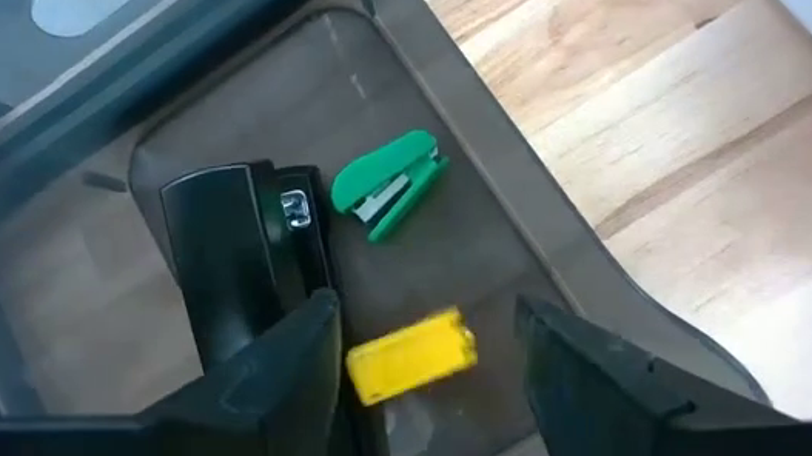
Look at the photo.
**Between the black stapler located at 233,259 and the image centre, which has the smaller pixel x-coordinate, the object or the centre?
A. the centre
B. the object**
B. the object

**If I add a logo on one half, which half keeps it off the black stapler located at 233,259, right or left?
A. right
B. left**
A. right

